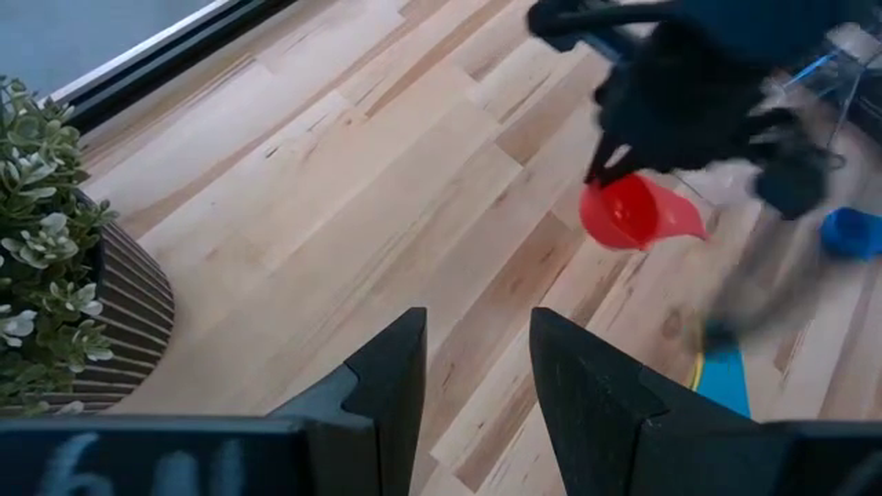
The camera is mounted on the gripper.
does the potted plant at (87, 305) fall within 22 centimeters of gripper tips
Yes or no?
Yes
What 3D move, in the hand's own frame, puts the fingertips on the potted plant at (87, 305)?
Left by 14.7 centimeters / down by 2.2 centimeters / forward by 5.5 centimeters
